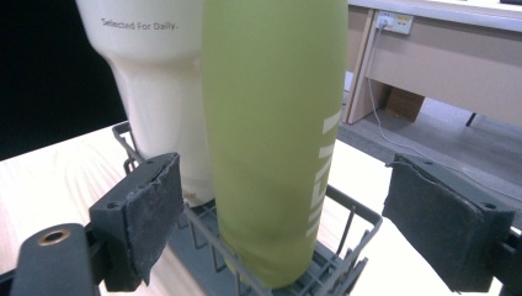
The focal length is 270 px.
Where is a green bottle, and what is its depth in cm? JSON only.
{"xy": [275, 64], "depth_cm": 10.0}
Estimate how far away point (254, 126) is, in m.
0.102
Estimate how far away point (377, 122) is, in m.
1.765
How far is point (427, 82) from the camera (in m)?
1.356
